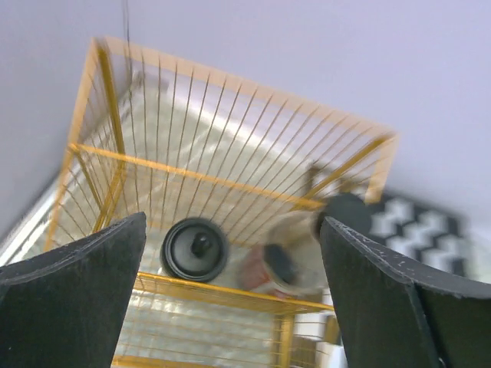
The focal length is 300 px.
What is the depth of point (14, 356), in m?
0.069
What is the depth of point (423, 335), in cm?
6.3
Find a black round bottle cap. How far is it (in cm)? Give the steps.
Position in the image: (195, 247)
Opposite edges: (163, 242), (227, 256)
Span in the image = √((227 − 163)² + (256 − 242)²) = 66 px
Actual span ≈ 6.0 cm
Distance = focal length × actual span ÷ span in the image = 300 × 6.0 ÷ 66 = 27.3 cm
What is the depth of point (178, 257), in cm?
26.6
